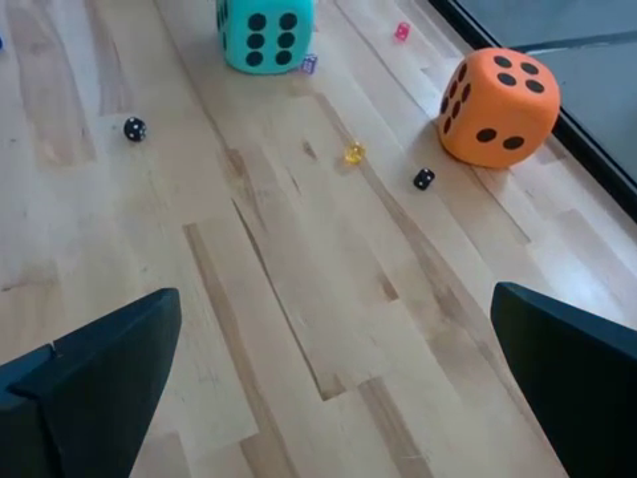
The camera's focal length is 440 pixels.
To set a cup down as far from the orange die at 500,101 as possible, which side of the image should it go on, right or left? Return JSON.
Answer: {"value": "left"}
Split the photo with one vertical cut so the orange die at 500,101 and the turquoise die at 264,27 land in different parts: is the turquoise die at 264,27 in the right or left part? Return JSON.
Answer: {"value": "left"}
